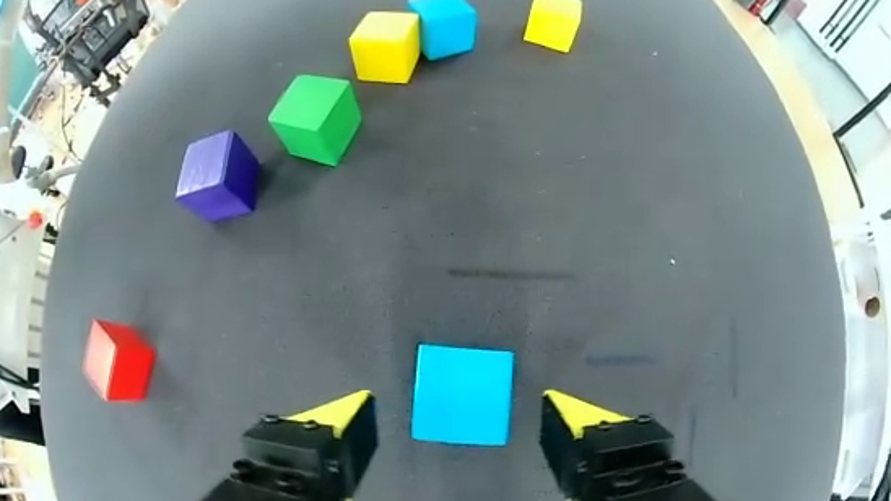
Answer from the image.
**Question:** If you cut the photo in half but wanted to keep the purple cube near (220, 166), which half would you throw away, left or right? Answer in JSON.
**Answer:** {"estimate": "right"}

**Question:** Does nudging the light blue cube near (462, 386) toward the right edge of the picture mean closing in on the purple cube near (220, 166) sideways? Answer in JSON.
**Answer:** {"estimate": "no"}

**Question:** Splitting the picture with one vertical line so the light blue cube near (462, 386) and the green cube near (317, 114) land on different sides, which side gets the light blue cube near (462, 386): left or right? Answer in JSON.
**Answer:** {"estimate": "right"}

